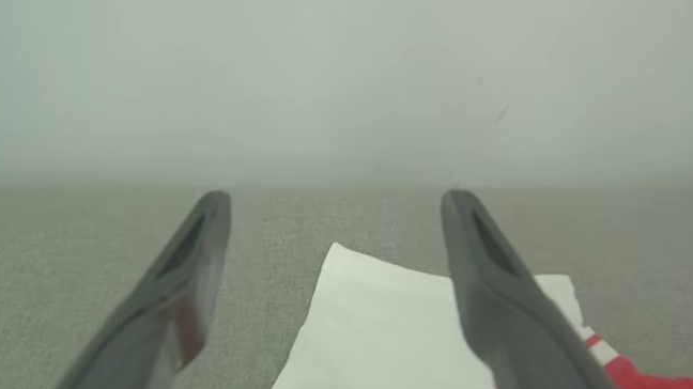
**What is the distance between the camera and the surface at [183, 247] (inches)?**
The camera is 3.6 in from the surface at [183, 247].

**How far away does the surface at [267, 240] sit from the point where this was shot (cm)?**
The depth is 32.4 cm.

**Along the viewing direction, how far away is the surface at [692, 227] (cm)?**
The depth is 40.8 cm.

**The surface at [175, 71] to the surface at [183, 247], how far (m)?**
It's about 0.409 m.

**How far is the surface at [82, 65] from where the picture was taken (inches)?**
About 17.5 in.

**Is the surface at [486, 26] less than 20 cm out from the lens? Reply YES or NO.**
NO

